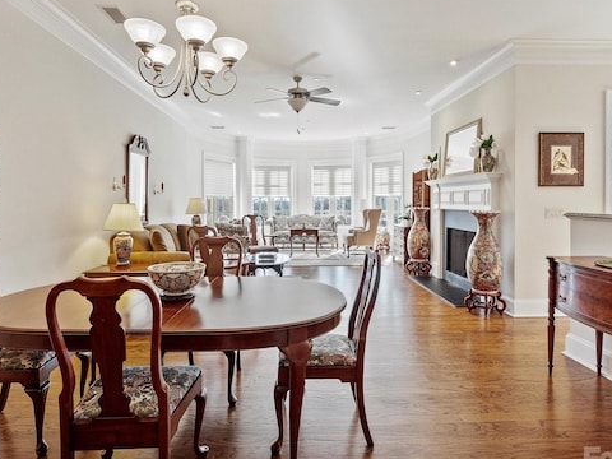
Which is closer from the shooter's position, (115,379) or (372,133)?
(115,379)

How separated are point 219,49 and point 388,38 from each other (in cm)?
208

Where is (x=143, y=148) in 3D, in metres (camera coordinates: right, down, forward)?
(-2.24, -1.12, 5.42)

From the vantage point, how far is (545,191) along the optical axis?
4238mm

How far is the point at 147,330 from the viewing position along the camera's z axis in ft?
5.08

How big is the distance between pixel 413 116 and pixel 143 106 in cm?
482

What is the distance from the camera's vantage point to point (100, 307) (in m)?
1.40

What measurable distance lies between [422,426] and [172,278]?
5.28 ft

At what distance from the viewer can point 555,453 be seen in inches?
79.9

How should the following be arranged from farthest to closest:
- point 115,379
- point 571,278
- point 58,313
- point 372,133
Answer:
point 372,133
point 571,278
point 58,313
point 115,379

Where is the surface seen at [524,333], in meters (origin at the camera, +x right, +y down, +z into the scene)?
(2.09, 0.99, 3.82)

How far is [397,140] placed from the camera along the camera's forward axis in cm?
930

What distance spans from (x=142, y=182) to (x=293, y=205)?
18.2ft

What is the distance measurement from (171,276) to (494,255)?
368 centimetres

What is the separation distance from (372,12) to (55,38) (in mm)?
2827

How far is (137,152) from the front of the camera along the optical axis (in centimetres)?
520

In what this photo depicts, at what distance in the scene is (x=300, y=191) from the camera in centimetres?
1067

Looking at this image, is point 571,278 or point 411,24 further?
point 411,24

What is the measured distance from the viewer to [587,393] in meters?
2.64

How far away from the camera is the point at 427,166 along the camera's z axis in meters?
6.67

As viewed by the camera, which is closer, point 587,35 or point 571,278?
point 571,278

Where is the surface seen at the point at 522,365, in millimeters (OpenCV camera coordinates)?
(1673, 1046, 3098)

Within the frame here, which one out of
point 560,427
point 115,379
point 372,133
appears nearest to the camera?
point 115,379
